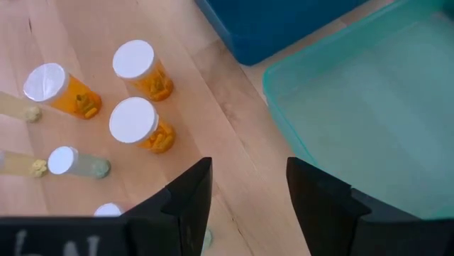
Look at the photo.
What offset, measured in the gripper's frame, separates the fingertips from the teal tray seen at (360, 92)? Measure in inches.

5.3 in to the right, 0.2 in up, 6.0 in forward.

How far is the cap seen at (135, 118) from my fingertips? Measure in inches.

5.3 in.

